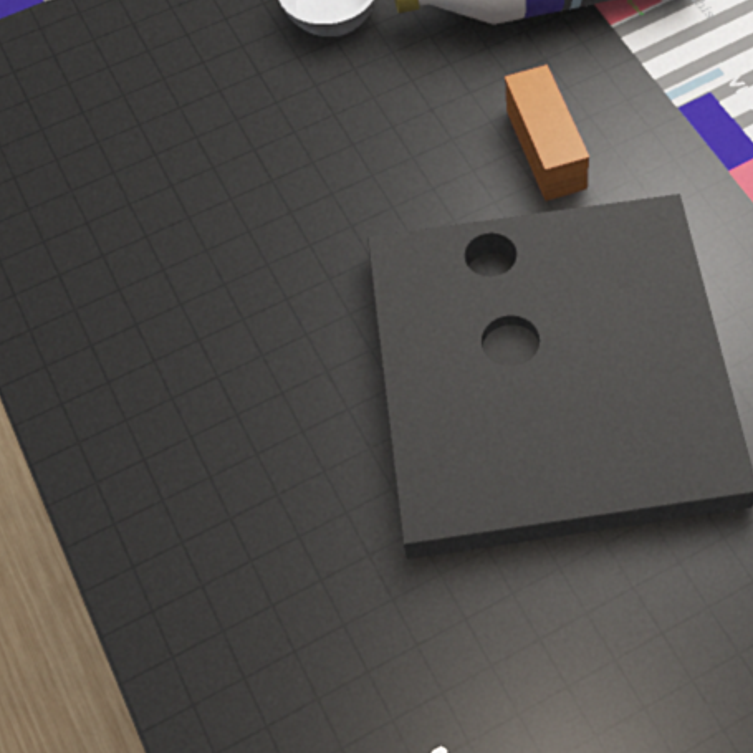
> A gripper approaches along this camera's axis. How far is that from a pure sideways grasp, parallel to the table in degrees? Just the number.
61
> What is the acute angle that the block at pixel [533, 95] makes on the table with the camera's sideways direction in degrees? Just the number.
74
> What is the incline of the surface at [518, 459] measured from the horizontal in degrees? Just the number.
0
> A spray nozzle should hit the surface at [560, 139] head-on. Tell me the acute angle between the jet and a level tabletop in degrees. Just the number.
90
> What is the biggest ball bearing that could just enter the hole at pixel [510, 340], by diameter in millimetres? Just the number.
31
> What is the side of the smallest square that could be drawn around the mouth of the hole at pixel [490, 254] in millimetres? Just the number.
29
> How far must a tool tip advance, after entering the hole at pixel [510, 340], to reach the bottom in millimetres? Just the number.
10
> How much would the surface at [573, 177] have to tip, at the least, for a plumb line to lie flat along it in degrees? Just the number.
0
